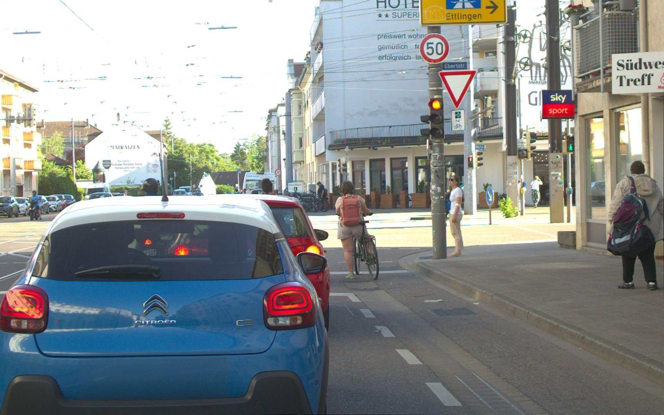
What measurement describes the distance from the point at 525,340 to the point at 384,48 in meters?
63.2

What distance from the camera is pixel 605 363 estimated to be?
10.2 m

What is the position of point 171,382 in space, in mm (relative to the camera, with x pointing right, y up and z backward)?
(-743, -832, -5540)

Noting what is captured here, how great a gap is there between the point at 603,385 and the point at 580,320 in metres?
3.20

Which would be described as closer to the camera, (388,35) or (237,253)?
(237,253)

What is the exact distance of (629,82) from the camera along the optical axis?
17.8m

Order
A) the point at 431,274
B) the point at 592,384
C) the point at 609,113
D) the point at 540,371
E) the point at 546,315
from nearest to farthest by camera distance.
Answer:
the point at 592,384
the point at 540,371
the point at 546,315
the point at 431,274
the point at 609,113

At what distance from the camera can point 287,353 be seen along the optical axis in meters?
5.69

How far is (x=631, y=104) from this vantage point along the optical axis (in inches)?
799

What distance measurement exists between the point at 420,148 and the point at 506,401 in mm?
62102

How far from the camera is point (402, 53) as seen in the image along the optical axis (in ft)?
243

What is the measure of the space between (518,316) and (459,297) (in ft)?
8.81

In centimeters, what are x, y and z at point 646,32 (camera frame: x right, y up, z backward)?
(510, 273, -1910)

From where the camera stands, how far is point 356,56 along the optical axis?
242ft

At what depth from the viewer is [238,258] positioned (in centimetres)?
573

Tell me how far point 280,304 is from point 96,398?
3.23 feet

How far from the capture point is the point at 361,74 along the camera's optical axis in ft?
242

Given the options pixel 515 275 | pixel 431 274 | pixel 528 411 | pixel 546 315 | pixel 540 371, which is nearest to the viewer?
pixel 528 411

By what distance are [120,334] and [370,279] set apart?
14.9m

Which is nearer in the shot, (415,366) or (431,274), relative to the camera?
(415,366)

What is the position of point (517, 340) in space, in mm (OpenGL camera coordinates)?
(1863, -1352, -11760)

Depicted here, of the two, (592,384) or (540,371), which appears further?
(540,371)

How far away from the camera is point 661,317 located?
12129 millimetres
